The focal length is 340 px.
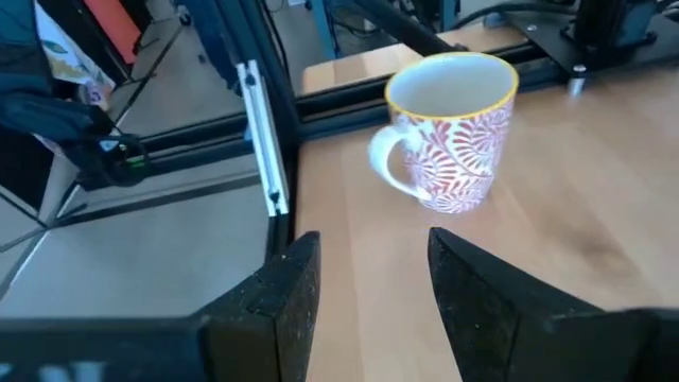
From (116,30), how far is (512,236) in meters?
3.666

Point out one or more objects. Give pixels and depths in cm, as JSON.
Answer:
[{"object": "patterned mug", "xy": [451, 134], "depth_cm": 21.9}]

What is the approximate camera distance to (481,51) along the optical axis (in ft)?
1.430

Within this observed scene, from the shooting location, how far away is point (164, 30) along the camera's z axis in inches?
143.82

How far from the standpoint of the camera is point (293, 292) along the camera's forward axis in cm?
7.1

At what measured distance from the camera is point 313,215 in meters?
0.326

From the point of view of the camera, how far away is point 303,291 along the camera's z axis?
8.3 cm

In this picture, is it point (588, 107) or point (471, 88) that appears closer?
point (471, 88)

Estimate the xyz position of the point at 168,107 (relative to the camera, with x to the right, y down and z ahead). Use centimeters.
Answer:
(-119.3, -59.2, 238.9)

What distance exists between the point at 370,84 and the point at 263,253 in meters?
0.246

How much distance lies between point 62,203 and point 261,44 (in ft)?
6.999

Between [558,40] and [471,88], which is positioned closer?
[471,88]

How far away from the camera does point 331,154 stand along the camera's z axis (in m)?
0.384

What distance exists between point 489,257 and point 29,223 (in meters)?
2.414

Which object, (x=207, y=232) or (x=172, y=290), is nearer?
(x=172, y=290)

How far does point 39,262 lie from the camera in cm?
145.4

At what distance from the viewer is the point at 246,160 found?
406 millimetres

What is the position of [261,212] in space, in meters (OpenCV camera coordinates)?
(-0.077, 0.020, 0.342)
